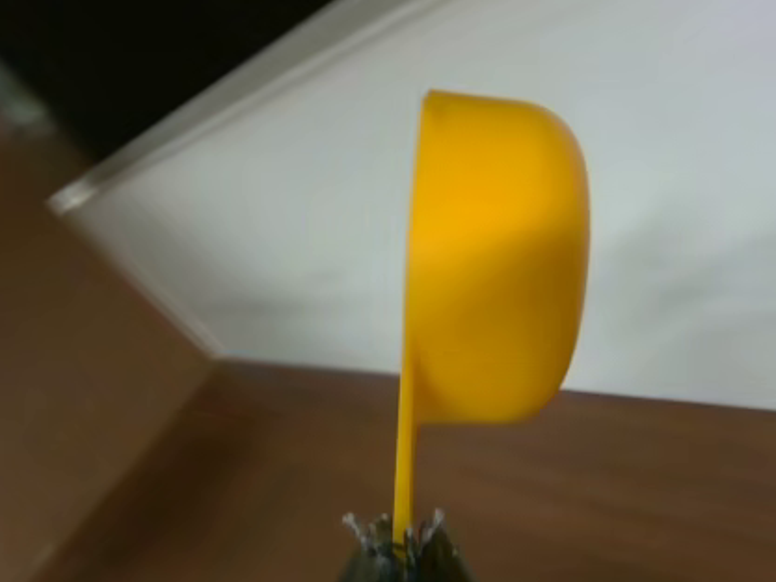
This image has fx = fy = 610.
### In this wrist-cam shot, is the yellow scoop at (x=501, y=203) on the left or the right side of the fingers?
Right, as far as I can tell.

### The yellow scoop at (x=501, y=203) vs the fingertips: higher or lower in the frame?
In the frame, the yellow scoop at (x=501, y=203) appears higher than the fingertips.

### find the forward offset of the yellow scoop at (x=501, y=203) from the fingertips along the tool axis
Estimated 3.8 cm.

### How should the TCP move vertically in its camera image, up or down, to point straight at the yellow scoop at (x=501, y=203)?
Go up.

